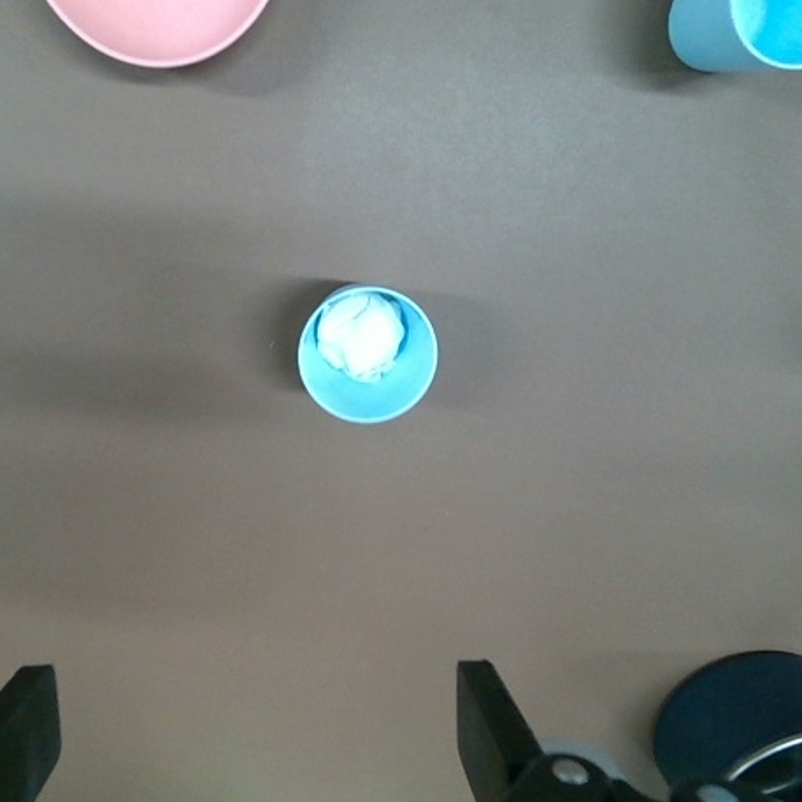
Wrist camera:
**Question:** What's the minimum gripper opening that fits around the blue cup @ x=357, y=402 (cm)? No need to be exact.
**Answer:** 9 centimetres.

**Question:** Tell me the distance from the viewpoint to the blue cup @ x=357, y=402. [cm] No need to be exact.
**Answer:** 42 centimetres.

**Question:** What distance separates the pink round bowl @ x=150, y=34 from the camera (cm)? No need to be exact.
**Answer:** 37 centimetres.

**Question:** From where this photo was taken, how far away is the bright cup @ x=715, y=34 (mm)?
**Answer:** 340 millimetres.

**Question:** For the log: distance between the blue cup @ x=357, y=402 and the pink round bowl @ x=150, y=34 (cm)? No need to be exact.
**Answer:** 24 centimetres.

